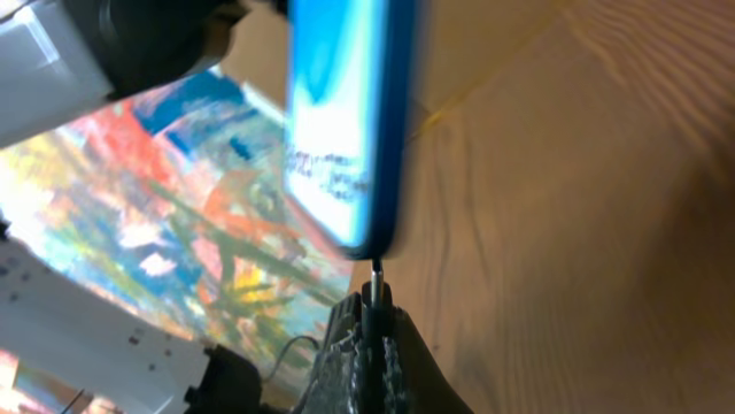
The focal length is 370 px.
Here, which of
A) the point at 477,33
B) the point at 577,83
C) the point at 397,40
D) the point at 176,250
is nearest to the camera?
the point at 397,40

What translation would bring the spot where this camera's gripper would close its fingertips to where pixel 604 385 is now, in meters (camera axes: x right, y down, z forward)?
(0.145, 0.074, 0.128)

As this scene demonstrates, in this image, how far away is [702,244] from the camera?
22.4 centimetres

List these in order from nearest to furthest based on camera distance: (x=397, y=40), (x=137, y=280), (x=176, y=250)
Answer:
1. (x=397, y=40)
2. (x=176, y=250)
3. (x=137, y=280)

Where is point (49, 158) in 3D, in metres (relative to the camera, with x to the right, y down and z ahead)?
(-0.855, -0.127, 1.004)

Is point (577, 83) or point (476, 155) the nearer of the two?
point (577, 83)

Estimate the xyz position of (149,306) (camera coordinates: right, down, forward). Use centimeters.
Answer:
(-82.8, 39.3, 143.1)

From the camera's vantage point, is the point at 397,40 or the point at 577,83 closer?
the point at 397,40

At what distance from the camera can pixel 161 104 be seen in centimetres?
83.9

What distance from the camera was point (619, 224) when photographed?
276 millimetres

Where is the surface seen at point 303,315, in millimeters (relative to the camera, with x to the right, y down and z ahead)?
(-209, 383, 1289)

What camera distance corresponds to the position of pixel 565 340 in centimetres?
25.9

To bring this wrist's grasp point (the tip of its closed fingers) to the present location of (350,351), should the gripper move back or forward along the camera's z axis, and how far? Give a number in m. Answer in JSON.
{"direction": "back", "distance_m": 0.019}

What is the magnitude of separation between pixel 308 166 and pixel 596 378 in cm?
23.7

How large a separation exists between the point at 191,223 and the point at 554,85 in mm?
992

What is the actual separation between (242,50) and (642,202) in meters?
0.691

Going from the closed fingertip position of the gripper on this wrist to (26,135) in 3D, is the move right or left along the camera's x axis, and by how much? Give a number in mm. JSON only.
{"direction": "left", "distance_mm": 187}

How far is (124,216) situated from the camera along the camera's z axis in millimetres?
1113

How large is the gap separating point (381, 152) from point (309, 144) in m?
0.040

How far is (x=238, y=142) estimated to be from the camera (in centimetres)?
87.0

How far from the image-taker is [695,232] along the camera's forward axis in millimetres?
230

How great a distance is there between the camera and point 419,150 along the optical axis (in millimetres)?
713

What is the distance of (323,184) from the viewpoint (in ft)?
0.275

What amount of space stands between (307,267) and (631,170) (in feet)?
3.068

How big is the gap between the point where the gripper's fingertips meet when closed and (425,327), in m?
0.320

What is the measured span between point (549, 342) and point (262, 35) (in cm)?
67.4
